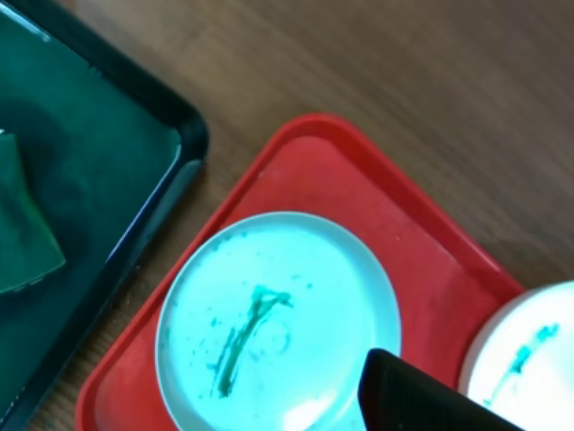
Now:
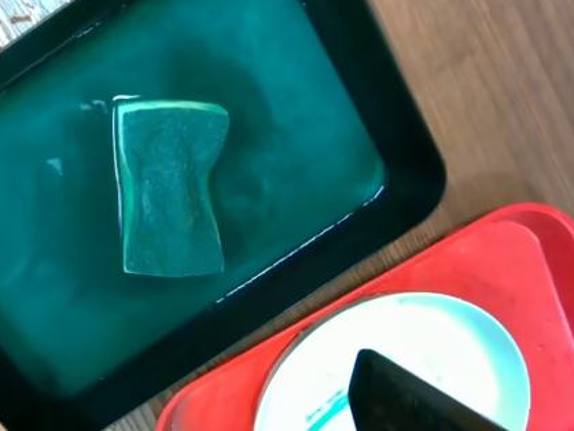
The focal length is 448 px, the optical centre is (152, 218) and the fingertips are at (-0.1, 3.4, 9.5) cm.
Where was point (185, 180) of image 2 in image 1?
out of view
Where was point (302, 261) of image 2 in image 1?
[139, 232]
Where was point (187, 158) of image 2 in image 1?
out of view
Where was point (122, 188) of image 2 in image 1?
out of view
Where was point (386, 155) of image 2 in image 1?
[171, 124]
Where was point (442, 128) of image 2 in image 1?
[208, 88]
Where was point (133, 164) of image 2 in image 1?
out of view
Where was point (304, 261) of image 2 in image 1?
[140, 231]
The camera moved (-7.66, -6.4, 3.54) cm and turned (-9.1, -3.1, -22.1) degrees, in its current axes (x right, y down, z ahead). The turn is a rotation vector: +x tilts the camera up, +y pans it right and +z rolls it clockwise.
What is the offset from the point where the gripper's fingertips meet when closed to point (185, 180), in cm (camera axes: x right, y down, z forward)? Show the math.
Same point in image 1: out of view, so can't triangulate
Depth ~ 23.2 cm
Right of the camera = (x - centre x) * depth / focal length = (185 - 152) * 23.2 / 448 = 1.7 cm
Down from the camera = (y - centre y) * depth / focal length = (180 - 218) * 23.2 / 448 = -2.0 cm
Offset = (right, down, depth) - fingertips = (1.7, -2.0, 23.2) - (-0.1, 3.4, 9.5) = (1.8, -5.4, 13.7) cm
If I closed now, would that point be between the fingertips? no
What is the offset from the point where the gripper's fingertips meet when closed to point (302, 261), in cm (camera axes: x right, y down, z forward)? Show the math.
Same point in image 1: (139, 232)
Lens distortion: small
Without the rotation = (139, 232) rotated by (9.1, 3.1, 22.1) degrees = (172, 161)
Shift in x = 172 - 302 = -130 px
Pixels from centre = 172 - 152 = 20 px
Depth = (focal length * move right - pixels from centre * move ahead) / shift = (448 * (-7.66) - 20 * 3.54) / (-130) = (-3431.68 - 70.8) / (-130) = -3502.48 / (-130) = 26.9 cm
Right of the camera = (x - centre x) * depth / focal length = (302 - 152) * 26.9 / 448 = 9.0 cm
Down from the camera = (y - centre y) * depth / focal length = (261 - 218) * 26.9 / 448 = 2.6 cm
Offset = (right, down, depth) - fingertips = (9.0, 2.6, 26.9) - (-0.1, 3.4, 9.5) = (9.1, -0.8, 17.4) cm
If I closed now, would that point be between the fingertips? no
